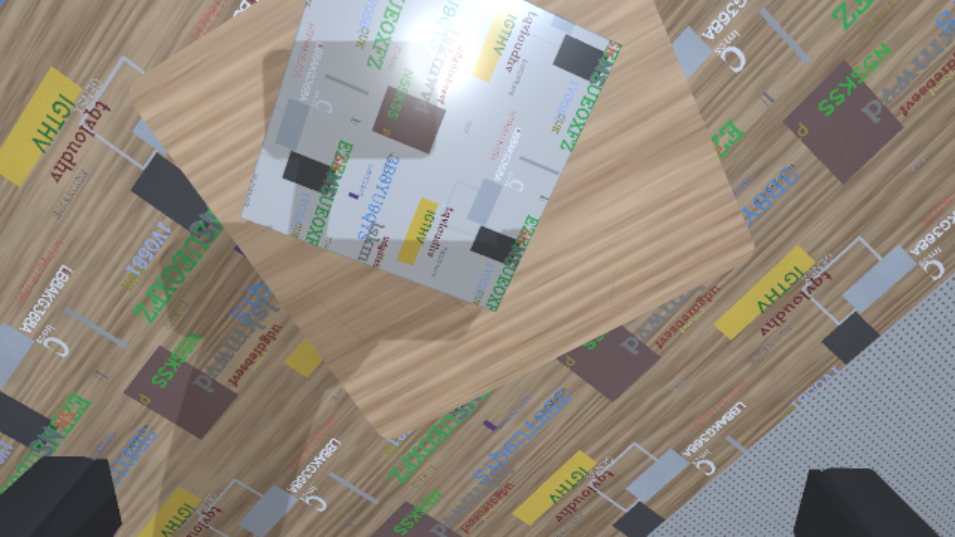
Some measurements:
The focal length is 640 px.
Is the box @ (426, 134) on the gripper's line, within 1cm?
Answer:
no
am i left of pixel (617, 266)
Answer:
yes
Side offset from my fingertips to pixel (449, 137)?
Answer:
left by 0.9cm
Sideways move to line up with pixel (164, 340), please.
Answer:
left by 20.3cm
Report the distance the box lies ahead of the fingertips along the gripper's heading.
Answer:
~24.9cm
